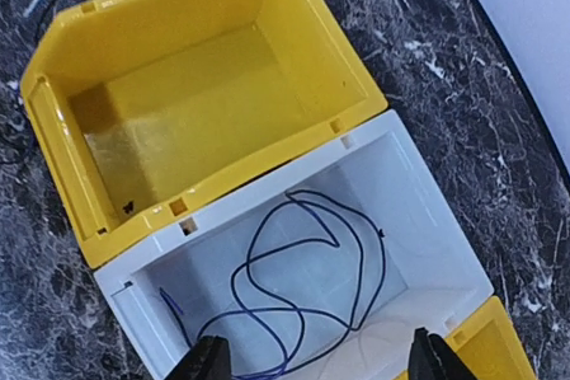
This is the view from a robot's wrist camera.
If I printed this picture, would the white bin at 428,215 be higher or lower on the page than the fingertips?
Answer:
higher
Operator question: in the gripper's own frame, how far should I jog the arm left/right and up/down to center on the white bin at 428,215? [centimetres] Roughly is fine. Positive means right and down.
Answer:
+6, +5
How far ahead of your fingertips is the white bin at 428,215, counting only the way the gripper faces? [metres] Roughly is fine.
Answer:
0.13
